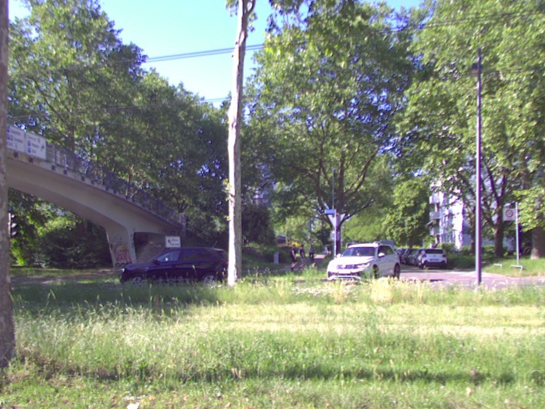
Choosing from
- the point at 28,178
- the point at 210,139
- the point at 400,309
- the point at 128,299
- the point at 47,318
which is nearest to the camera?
the point at 47,318

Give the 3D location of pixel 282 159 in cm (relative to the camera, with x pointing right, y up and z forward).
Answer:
(61, 323, 4480)

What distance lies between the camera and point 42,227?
181 ft

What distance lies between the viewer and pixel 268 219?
205ft

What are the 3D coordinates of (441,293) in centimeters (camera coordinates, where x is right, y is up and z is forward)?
(382, -201, 1395)

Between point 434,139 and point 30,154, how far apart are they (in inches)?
1084

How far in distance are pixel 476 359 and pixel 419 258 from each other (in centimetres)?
3834

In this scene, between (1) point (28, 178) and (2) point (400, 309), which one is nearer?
(2) point (400, 309)

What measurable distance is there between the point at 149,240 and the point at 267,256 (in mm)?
11247

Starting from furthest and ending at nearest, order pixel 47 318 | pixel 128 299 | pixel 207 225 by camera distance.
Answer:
pixel 207 225 → pixel 128 299 → pixel 47 318

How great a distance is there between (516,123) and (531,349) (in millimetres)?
31344

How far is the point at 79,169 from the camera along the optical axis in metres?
30.2

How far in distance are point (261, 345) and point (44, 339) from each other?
2.66 m

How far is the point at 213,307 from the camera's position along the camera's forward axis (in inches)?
553

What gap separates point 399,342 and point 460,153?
36.5 metres

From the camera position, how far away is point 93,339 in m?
7.06

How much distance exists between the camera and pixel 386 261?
82.1 ft

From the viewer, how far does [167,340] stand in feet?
23.2

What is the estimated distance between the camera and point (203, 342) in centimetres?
695

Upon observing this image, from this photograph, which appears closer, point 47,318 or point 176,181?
point 47,318

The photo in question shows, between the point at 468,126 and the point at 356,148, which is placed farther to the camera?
the point at 356,148

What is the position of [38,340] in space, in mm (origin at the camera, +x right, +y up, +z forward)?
(-2645, -1494, 6378)

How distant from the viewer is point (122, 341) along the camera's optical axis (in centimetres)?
718
